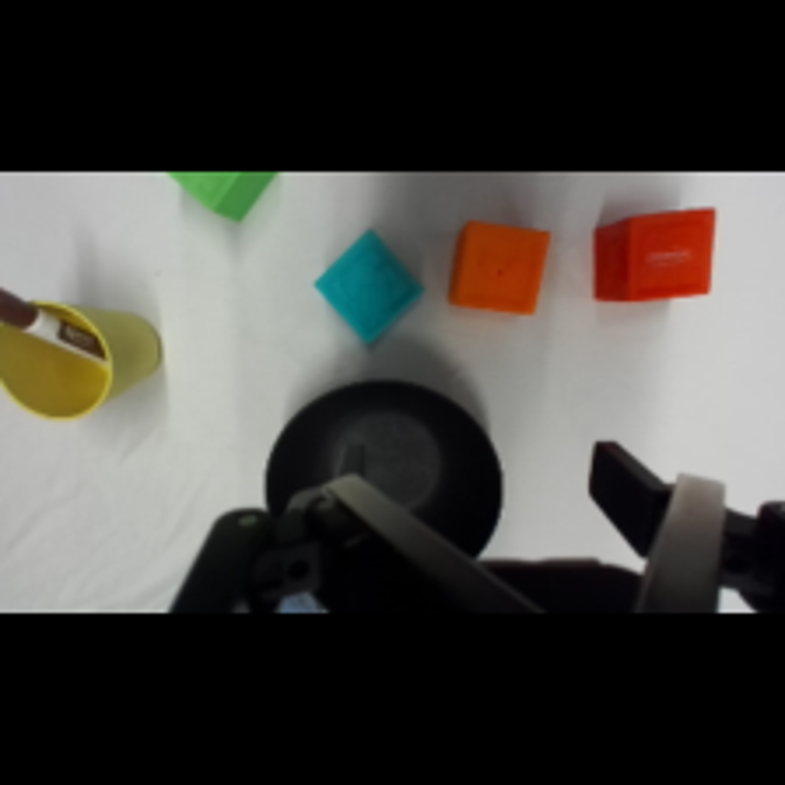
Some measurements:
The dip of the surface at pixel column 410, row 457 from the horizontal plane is 1 degree.
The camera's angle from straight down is 11 degrees.
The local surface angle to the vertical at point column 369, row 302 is 89 degrees.
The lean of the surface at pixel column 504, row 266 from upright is 87 degrees.
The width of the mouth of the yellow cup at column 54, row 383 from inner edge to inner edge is 7.1 cm.
